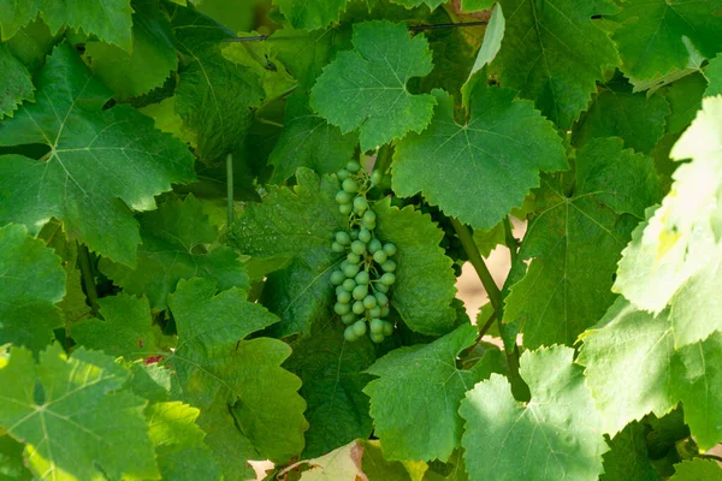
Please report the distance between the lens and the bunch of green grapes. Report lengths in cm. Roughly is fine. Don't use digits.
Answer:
One hundred six centimetres.
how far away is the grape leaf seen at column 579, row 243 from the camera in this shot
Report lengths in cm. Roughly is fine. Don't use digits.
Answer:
One hundred three centimetres.
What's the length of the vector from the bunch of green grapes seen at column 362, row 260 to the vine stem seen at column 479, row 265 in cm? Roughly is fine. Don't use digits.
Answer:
Ten centimetres.
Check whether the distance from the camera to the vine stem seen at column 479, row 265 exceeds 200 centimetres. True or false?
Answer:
False.
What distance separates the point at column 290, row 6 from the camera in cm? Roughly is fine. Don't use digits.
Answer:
One hundred five centimetres.
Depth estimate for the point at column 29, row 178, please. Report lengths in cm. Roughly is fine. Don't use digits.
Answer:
One hundred one centimetres.
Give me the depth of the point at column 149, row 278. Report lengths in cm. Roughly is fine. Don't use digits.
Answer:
One hundred seven centimetres.
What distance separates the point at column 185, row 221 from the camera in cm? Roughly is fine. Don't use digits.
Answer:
One hundred ten centimetres.
